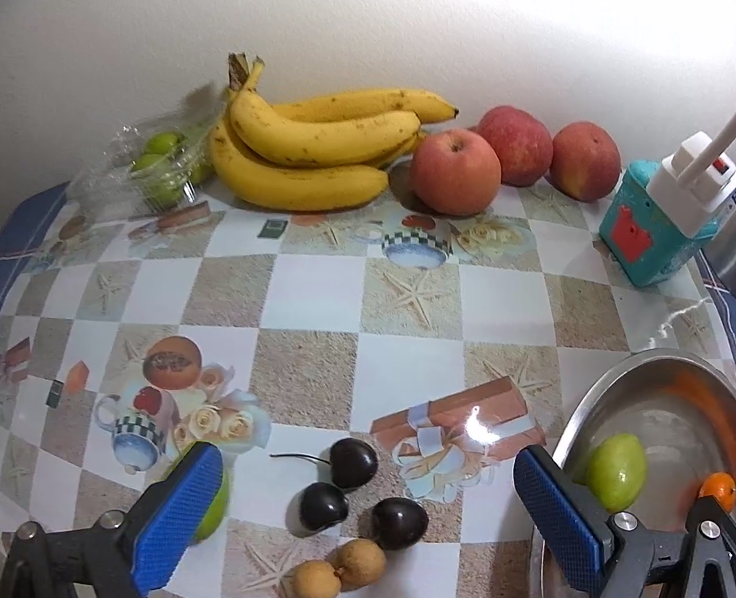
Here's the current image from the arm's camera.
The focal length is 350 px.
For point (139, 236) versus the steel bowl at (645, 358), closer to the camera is the steel bowl at (645, 358).
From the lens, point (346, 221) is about 11.0 inches away.
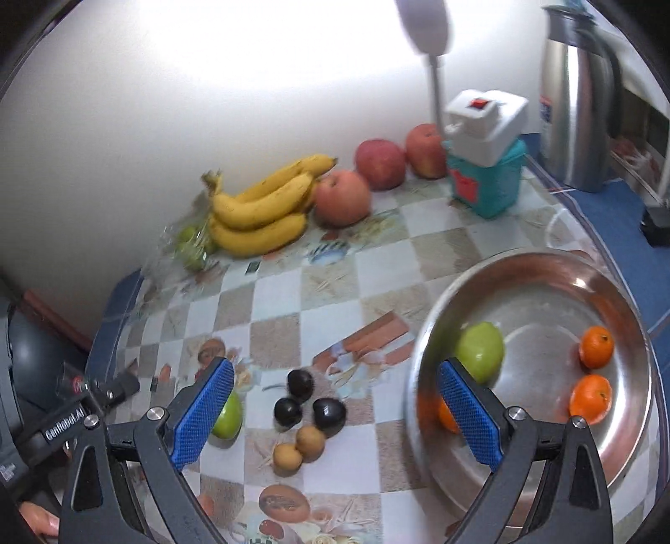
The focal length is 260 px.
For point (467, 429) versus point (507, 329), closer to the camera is point (467, 429).
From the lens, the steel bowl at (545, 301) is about 7.0 inches away.
